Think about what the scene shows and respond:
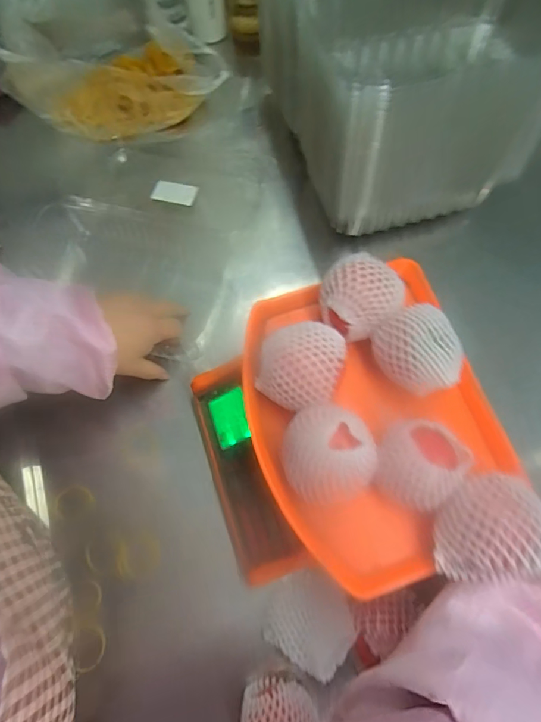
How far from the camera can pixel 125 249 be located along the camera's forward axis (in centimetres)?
58.9

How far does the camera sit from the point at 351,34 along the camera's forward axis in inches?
19.97

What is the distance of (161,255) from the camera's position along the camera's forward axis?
0.585 m

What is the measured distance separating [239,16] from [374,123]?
1.671 ft

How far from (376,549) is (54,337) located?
343 millimetres

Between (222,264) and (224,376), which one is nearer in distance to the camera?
(224,376)

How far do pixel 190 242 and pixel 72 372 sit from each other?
0.857 ft

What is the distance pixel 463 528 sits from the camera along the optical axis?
1.005 feet

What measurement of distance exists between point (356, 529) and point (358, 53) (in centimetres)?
54.5

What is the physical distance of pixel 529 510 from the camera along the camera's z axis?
11.67 inches

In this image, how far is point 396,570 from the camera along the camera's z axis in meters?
0.339

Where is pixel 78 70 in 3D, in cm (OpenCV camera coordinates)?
(-28.7, -43.6, 63.6)

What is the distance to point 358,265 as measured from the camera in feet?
1.205

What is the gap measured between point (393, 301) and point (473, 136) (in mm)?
259

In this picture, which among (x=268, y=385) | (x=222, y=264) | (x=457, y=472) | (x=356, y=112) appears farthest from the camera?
(x=222, y=264)

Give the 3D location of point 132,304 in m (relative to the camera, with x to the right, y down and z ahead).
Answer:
(-0.156, -0.064, 0.472)

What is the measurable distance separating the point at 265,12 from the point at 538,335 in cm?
65.3

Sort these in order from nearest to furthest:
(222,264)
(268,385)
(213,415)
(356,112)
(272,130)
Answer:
(268,385)
(356,112)
(213,415)
(222,264)
(272,130)

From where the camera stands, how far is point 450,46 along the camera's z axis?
508 millimetres

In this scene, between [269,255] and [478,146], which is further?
[269,255]

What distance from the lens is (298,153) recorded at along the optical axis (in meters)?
0.627

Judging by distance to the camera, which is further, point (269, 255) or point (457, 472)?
point (269, 255)

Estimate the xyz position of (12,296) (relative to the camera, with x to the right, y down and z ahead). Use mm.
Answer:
(-232, -57, 380)
